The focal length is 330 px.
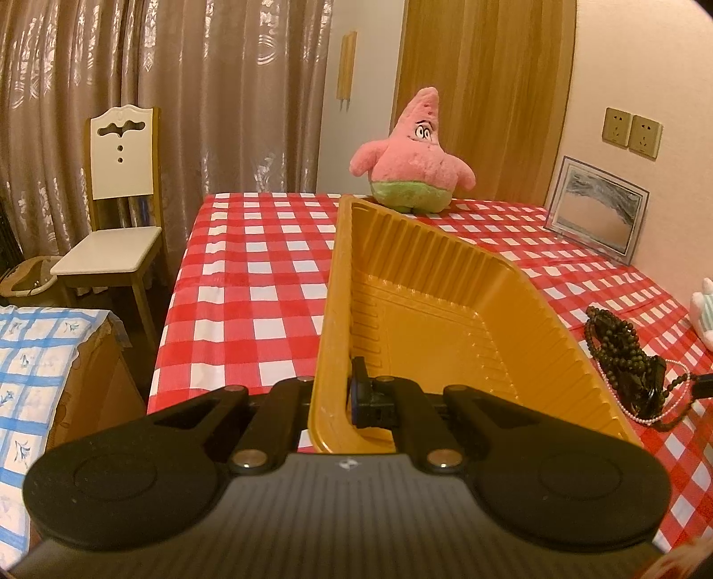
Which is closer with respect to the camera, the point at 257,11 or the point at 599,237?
the point at 599,237

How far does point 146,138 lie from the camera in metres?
1.08

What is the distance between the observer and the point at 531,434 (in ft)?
0.21

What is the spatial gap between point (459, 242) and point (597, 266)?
43.1 cm

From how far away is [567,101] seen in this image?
2.172 feet

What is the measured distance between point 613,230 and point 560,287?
285 millimetres

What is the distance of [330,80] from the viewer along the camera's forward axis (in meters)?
1.09

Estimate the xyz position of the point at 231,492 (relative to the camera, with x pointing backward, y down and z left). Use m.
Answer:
(-0.048, 0.038, 0.021)

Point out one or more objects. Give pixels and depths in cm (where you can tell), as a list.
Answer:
- gold tray [428,285]: 32.4 cm
- striped soft toy [704,312]

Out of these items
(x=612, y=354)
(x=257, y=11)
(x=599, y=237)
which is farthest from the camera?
(x=257, y=11)

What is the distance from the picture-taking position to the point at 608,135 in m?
0.57

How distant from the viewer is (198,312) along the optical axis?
0.961 ft

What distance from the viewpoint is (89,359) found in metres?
0.58

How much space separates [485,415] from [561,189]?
2.321 feet

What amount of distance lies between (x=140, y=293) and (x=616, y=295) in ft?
4.38

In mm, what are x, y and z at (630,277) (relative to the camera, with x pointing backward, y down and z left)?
(-492, -10, -569)

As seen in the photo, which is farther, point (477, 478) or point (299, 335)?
point (299, 335)

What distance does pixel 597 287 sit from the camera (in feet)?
1.44
